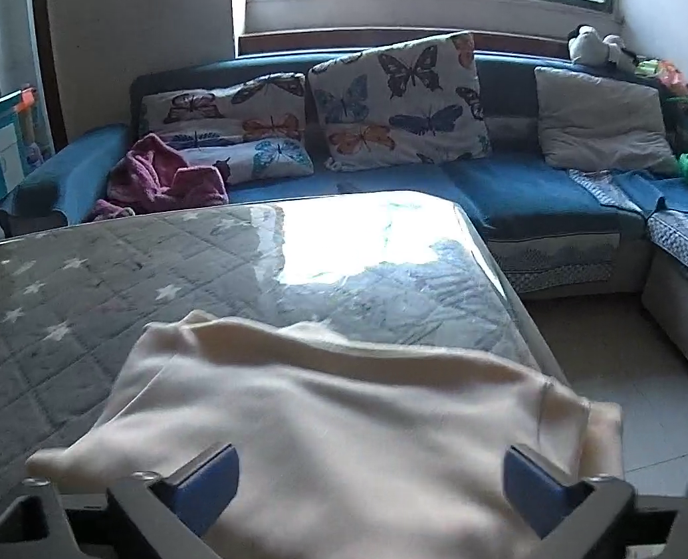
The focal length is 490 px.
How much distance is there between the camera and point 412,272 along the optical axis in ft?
1.30

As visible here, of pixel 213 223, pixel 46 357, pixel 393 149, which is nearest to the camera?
pixel 46 357

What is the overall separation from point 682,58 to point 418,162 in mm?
1580

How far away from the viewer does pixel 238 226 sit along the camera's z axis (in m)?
0.49

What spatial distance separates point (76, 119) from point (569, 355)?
6.756 feet

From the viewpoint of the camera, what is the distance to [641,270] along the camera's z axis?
1383 mm

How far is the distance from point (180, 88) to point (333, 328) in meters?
1.70

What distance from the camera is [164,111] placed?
1645mm

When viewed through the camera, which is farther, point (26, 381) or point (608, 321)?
point (608, 321)

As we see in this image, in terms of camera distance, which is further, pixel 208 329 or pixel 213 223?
pixel 213 223

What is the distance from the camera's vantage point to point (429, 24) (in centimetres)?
230.5

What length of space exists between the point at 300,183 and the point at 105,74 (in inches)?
40.71

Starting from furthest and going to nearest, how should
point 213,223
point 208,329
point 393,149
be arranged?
point 393,149
point 213,223
point 208,329

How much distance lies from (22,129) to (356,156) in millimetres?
2799

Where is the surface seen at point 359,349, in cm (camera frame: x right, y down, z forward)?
(0.9, 3.9, 27.3)

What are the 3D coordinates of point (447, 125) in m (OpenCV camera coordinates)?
(0.366, -0.561, 1.708)

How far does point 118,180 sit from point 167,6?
2.625ft

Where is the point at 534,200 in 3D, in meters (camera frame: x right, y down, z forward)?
(0.559, -0.243, 1.379)

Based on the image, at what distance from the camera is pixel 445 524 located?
173 mm

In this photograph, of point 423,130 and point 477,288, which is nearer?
point 477,288

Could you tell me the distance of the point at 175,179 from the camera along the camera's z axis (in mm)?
1374

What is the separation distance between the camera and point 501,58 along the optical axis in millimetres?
1752

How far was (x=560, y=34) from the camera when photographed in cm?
233.7
